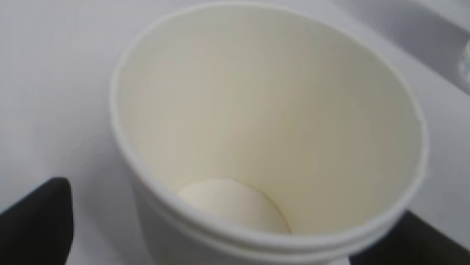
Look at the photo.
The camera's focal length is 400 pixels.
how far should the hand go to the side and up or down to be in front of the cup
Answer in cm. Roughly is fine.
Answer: Right: 1 cm, then up: 2 cm.
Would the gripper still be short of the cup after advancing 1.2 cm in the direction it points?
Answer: Yes.
